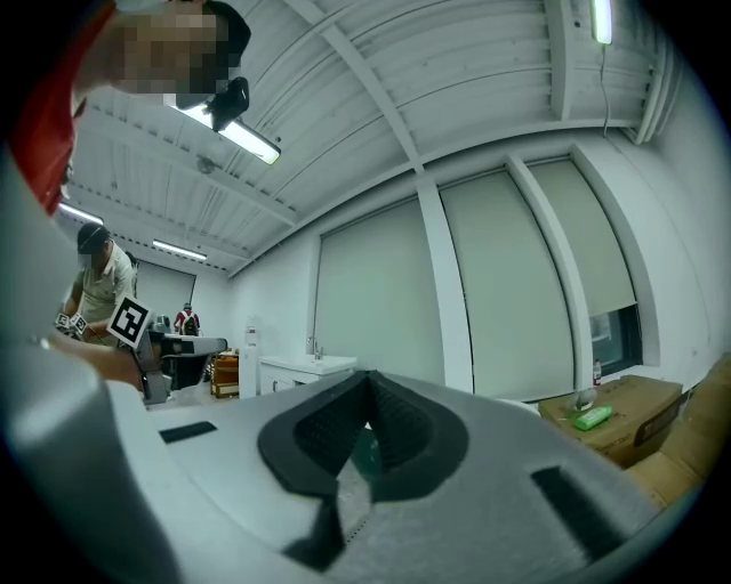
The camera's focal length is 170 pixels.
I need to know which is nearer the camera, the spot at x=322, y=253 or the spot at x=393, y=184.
The spot at x=393, y=184
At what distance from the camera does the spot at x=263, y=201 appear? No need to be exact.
203 cm
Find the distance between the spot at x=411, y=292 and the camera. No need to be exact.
160 cm
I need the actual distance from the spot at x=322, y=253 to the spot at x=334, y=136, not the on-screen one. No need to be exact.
152 cm
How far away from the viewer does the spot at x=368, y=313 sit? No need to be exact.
182 cm
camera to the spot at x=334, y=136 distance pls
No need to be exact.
138 cm
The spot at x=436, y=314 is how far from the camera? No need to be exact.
143 cm
